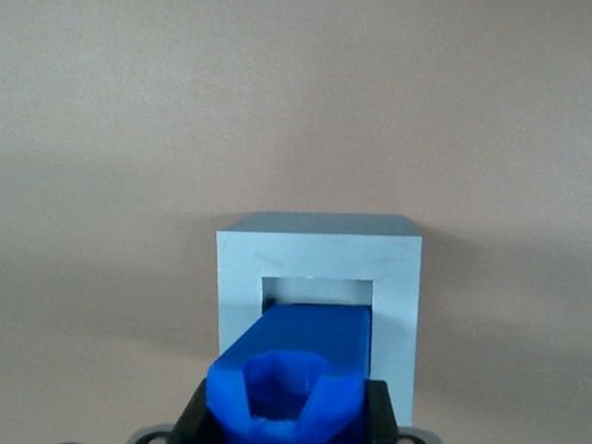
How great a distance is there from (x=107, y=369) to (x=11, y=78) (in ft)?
0.611

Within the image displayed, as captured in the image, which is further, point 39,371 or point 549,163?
point 39,371

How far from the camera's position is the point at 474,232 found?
0.858 feet

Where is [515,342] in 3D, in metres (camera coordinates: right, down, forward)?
(0.132, 0.072, 0.266)

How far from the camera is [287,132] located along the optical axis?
269 mm

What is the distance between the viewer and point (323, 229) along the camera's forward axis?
21.0 cm

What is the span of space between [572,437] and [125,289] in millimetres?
291

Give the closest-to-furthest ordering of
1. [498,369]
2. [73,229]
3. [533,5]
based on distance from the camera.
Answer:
[533,5], [498,369], [73,229]

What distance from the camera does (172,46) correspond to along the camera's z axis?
27.1 centimetres

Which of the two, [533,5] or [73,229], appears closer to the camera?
[533,5]

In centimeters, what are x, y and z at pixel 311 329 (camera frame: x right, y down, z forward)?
(0.6, 4.0, 17.1)

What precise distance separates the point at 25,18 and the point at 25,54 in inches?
0.79

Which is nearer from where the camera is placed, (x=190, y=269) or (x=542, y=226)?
(x=542, y=226)

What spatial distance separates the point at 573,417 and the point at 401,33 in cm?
25.0

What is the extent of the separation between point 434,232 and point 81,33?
234 millimetres

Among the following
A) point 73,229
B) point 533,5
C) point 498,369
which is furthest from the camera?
point 73,229

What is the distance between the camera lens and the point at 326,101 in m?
0.264

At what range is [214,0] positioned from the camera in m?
0.265

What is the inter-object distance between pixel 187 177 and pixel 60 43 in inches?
4.17

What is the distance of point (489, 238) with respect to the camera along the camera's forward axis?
26.1 cm

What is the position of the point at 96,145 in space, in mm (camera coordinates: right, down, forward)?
(-118, -45, 285)

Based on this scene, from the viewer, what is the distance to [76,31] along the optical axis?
0.278 metres

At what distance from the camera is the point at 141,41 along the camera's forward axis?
273 mm
